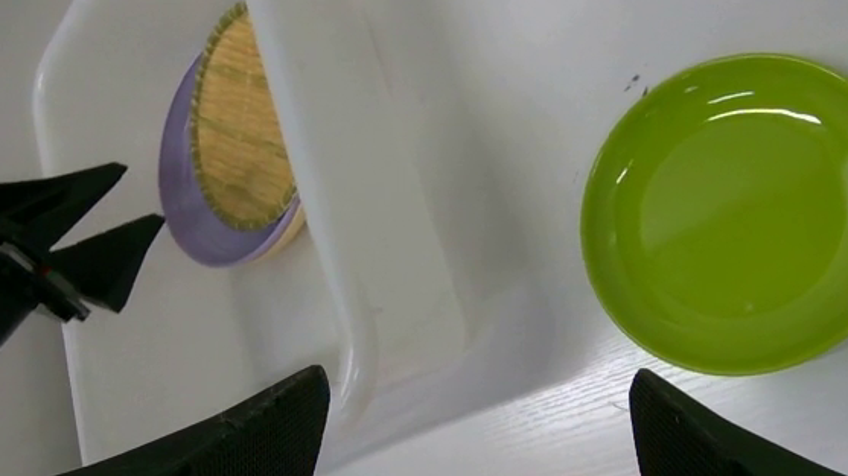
Considering the lime green plate at pixel column 749, row 206 and the lilac plate at pixel column 207, row 241, the one nearest the gripper tips turns out to be the lime green plate.
